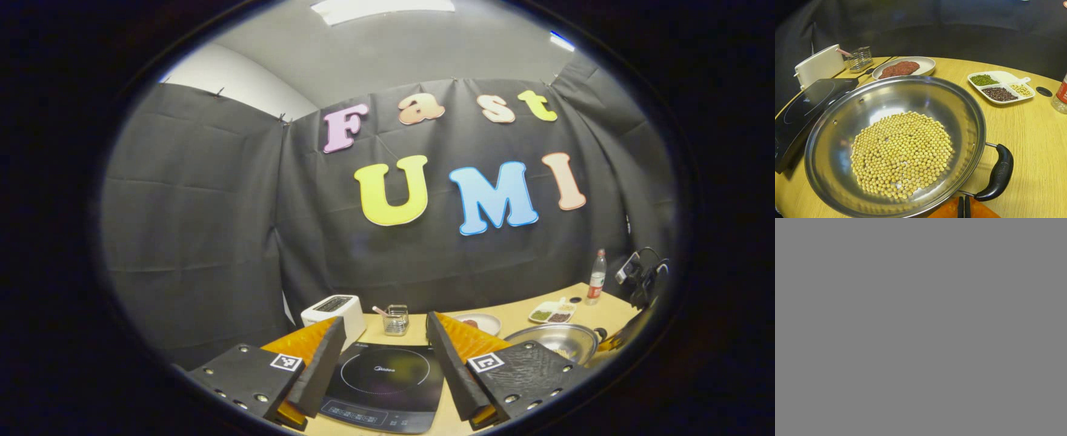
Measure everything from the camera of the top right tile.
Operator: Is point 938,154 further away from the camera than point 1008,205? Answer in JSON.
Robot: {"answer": true}
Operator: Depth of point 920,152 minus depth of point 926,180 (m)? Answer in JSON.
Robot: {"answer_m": 0.039}
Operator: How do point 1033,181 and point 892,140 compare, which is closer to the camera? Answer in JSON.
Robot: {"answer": "point 1033,181"}
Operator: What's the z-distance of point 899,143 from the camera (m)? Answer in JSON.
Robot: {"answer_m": 0.240}
